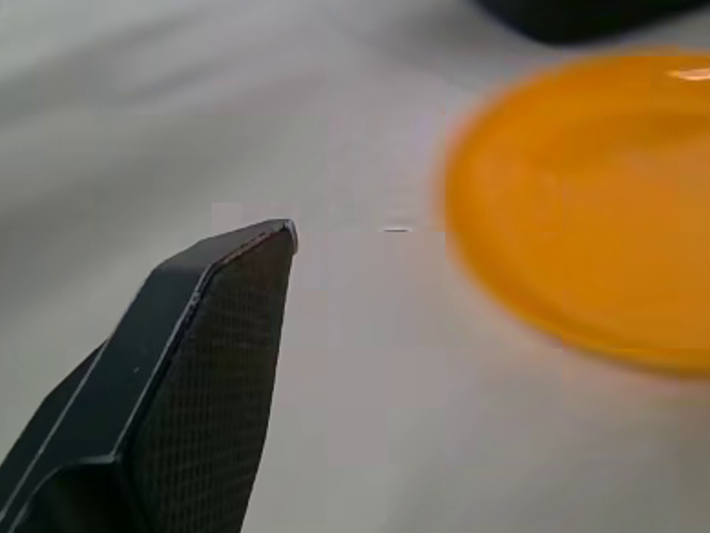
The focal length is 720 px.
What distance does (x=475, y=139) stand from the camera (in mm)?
319

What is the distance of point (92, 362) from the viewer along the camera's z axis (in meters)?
0.072

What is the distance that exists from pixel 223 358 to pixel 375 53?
1.283ft

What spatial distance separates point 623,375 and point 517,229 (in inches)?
3.09

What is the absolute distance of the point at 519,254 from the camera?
0.280 m

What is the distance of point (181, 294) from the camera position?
76 mm

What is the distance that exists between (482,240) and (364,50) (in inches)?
8.27

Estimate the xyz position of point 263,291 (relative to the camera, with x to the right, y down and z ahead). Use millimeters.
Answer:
(-11, 3, 90)

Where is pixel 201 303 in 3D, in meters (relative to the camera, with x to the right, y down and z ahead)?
(-0.015, 0.004, 0.073)

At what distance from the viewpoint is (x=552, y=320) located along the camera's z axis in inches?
9.75

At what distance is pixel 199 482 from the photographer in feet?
0.236

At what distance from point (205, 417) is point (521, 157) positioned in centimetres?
26.7

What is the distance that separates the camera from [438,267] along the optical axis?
292mm

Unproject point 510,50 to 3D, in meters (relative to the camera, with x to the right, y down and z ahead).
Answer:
(0.092, -0.129, 0.413)

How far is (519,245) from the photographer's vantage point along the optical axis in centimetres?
28.3

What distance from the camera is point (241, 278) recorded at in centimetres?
8.2
